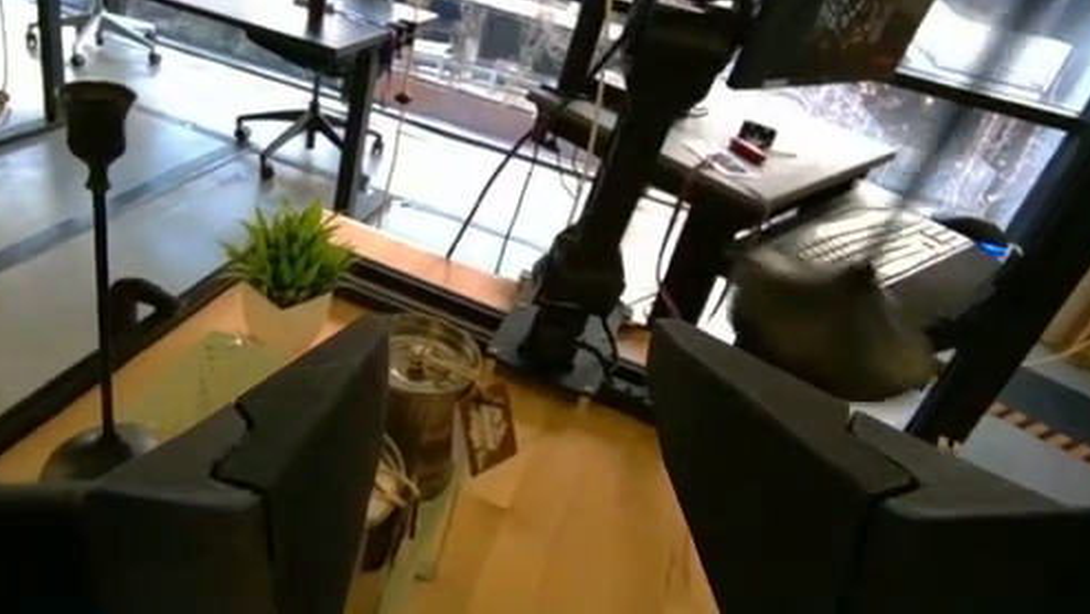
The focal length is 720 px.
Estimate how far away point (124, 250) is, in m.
2.41
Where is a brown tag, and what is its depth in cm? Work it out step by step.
Pixel: (490, 436)
Endpoints: (483, 389), (494, 464)
Size in the image = √((494 - 483)² + (464 - 389)²) = 76 px
Real size ≈ 4.7 cm
Distance from the camera = focal length · real size / size in the image = 720 · 4.7 / 76 = 44.5 cm
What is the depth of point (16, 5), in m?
4.15
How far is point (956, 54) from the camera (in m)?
3.01
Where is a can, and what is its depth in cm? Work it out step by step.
Pixel: (435, 358)
Endpoints: (428, 500), (437, 319)
Size in the image = √((437 - 428)² + (500 - 319)²) = 181 px
Real size ≈ 11.1 cm
Distance from the camera = focal length · real size / size in the image = 720 · 11.1 / 181 = 44.2 cm
